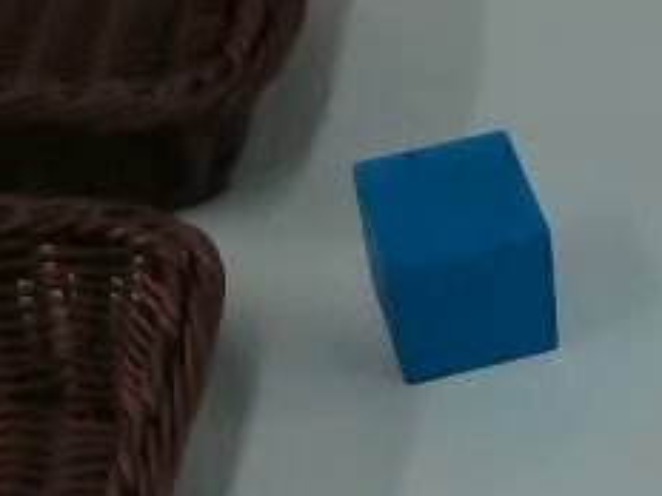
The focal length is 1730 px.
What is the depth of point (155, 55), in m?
0.606
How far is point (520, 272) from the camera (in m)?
0.503
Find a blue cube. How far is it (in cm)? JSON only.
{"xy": [455, 226], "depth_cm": 49.7}
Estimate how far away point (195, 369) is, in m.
0.455
